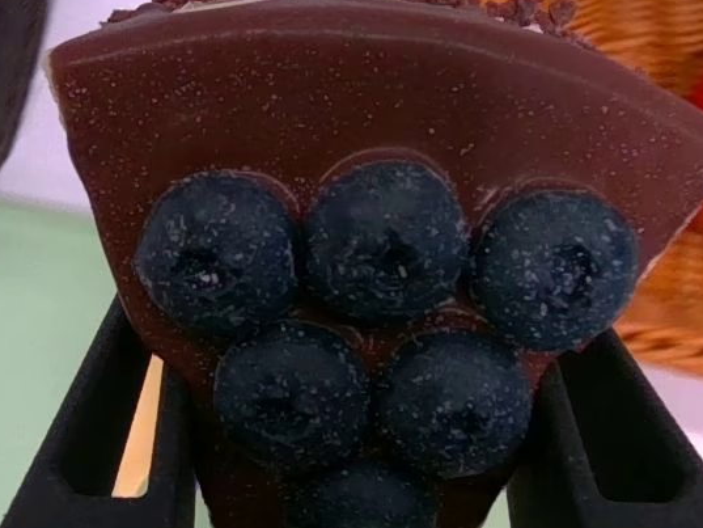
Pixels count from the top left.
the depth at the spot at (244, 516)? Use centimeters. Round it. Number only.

10

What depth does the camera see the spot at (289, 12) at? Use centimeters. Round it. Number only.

8

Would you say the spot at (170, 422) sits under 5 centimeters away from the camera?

Nope

